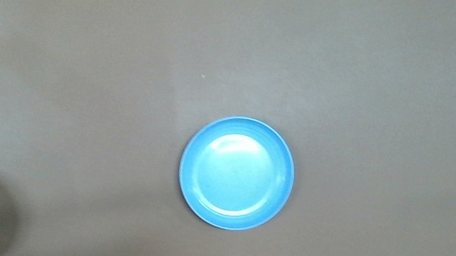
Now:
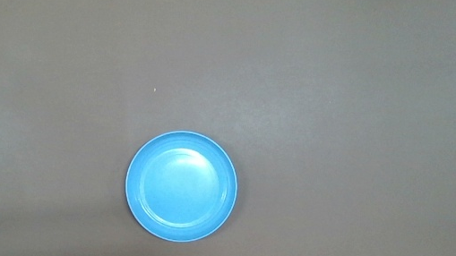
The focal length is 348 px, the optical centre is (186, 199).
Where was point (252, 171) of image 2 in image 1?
[306, 153]
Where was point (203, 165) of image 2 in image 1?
[257, 150]
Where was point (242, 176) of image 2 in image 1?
[296, 159]
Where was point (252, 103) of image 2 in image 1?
[303, 83]
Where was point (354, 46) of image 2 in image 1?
[408, 17]
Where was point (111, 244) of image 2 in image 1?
[166, 237]
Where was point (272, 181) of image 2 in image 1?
[327, 162]
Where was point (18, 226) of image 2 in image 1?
[71, 223]
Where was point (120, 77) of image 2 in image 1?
[167, 65]
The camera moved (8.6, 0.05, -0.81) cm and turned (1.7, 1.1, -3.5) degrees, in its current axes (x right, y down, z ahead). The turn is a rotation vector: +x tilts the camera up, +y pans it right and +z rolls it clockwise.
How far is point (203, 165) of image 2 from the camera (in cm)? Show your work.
Same point in image 1: (257, 150)
Lens distortion: small
Corrected for the turn = (257, 150) rotated by (-1.7, -1.1, 3.5) degrees = (252, 165)
Parallax in x = 252 - 203 = 49 px
Pixels from centre = 252 - 186 = 66 px
Depth = (focal length × move right - pixels from centre × move ahead) / parallax = (348 × 8.6 - 66 × (-0.81)) / 49 = (2992.8 - (-53.46)) / 49 = 3046.26 / 49 = 62.2 cm
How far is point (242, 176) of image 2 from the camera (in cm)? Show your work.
Same point in image 1: (296, 159)
Lens distortion: small
Corrected for the turn = (296, 159) rotated by (-1.7, -1.1, 3.5) degrees = (290, 176)
Parallax in x = 290 - 242 = 48 px
Pixels from centre = 290 - 186 = 104 px
Depth = (focal length × move right - pixels from centre × move ahead) / parallax = (348 × 8.6 - 104 × (-0.81)) / 48 = (2992.8 - (-84.24)) / 48 = 3077.04 / 48 = 64.1 cm
